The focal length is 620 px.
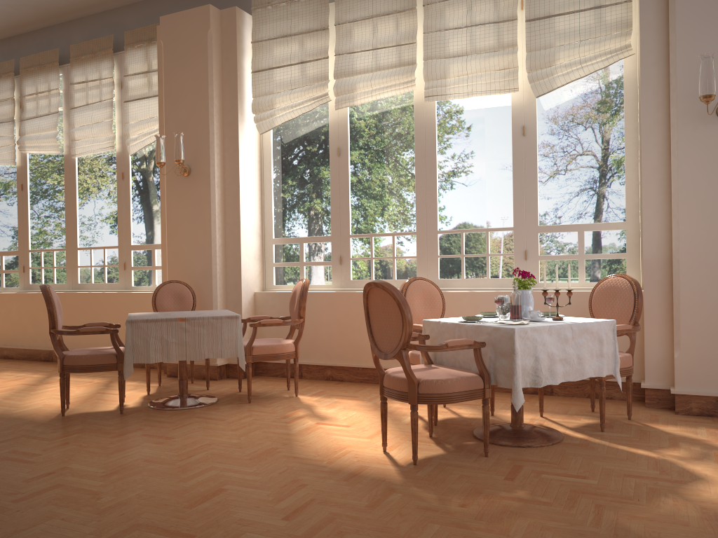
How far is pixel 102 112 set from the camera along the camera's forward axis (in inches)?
271

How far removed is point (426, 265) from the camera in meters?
5.34

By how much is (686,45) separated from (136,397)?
471 centimetres

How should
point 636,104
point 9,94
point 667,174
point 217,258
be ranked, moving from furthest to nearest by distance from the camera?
point 9,94, point 217,258, point 636,104, point 667,174

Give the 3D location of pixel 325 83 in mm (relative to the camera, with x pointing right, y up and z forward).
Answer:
(-295, 1716, 5508)

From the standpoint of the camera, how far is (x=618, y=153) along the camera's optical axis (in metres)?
4.68

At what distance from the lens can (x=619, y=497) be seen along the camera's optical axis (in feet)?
8.60

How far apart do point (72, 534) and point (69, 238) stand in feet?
18.3

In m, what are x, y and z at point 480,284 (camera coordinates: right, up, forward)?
(1.00, -0.06, 5.14)

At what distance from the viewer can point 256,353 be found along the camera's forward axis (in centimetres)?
469

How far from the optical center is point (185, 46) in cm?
581

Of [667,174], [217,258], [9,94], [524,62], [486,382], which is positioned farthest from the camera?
[9,94]

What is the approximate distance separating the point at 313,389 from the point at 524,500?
2781 mm

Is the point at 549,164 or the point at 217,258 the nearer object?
the point at 549,164

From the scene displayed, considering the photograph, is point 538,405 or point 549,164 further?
point 549,164

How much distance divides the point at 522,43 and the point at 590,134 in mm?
931

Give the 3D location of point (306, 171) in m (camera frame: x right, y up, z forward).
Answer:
(-0.50, 0.99, 5.85)

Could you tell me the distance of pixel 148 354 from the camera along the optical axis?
4274 millimetres

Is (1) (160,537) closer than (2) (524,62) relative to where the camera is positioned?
Yes

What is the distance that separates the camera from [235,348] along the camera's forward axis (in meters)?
4.49

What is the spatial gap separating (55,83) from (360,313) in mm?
4749

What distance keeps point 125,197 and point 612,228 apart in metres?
4.99

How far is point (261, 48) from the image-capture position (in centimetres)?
582
